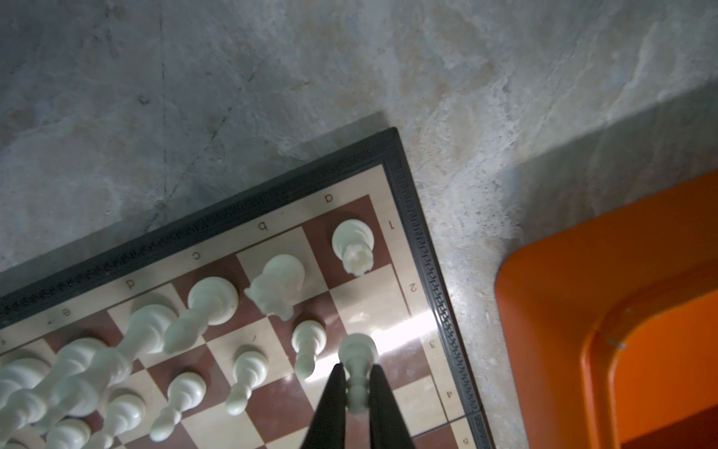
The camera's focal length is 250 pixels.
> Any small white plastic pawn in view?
yes
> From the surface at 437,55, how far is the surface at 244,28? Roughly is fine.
~8 cm
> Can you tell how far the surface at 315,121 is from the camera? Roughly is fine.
~11 cm
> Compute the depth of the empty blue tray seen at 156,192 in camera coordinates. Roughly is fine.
not visible
